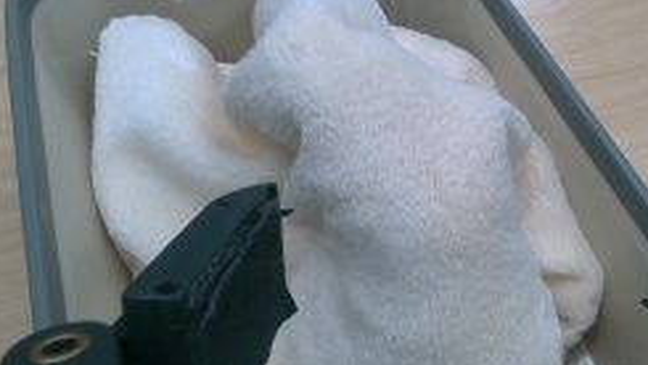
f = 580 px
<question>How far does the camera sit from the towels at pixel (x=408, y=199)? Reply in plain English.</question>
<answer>Roughly 15.7 cm from the viewpoint.</answer>
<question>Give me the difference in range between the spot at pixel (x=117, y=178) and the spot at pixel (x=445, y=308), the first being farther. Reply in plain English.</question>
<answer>7.9 cm more distance.</answer>
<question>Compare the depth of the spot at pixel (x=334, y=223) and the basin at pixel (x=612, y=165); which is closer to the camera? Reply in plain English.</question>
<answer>Should be the spot at pixel (x=334, y=223).</answer>
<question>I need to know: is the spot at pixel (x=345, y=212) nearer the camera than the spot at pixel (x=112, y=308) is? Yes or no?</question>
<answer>Yes.</answer>
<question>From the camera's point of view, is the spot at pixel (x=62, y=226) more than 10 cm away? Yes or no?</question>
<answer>Yes.</answer>
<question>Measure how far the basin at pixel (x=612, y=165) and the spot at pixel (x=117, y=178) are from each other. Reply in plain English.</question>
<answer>18.7 cm</answer>
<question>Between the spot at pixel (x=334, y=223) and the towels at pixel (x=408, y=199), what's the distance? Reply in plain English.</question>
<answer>2.4 cm</answer>
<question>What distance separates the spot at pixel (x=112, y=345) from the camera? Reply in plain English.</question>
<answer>6.8 cm or so.</answer>
